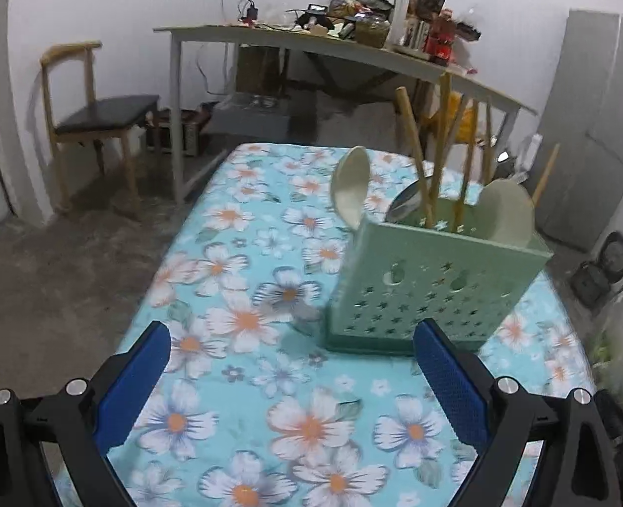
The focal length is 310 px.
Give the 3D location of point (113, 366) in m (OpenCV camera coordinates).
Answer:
(-0.060, 0.036, 0.075)

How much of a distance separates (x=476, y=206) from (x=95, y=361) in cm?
89.3

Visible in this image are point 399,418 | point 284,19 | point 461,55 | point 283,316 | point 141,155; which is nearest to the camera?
point 399,418

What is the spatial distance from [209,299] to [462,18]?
1.966 m

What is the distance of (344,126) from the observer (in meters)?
1.224

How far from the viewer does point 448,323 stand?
262 millimetres

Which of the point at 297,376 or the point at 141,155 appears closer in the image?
the point at 297,376

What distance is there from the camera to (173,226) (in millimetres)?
1089

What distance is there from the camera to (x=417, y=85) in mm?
1588

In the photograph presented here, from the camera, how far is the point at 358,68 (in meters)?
1.550

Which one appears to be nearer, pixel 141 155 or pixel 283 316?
pixel 283 316

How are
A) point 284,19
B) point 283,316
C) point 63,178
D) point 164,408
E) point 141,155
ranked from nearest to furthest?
point 164,408, point 283,316, point 63,178, point 284,19, point 141,155

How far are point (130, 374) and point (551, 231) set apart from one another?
89.31 inches

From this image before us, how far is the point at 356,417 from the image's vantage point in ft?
0.745

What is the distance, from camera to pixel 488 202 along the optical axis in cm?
23.2

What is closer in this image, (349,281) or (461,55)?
(349,281)

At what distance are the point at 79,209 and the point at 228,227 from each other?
1147mm

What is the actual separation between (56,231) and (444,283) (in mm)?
1339

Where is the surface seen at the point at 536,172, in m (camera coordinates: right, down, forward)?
(1.632, -0.553, 1.692)

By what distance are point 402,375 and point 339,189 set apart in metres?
0.179

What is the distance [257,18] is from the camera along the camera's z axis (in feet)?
3.790

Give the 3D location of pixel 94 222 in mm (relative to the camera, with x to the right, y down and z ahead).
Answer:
(-878, -115, 1004)

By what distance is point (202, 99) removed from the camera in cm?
186.7
